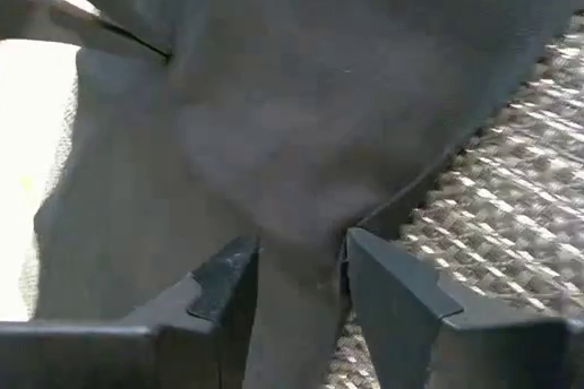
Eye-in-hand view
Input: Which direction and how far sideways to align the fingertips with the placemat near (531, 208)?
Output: Right: 5 cm.
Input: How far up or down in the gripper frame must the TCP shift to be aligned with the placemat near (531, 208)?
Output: Up: 2 cm.
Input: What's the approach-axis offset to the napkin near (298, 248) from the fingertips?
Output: 2 cm.
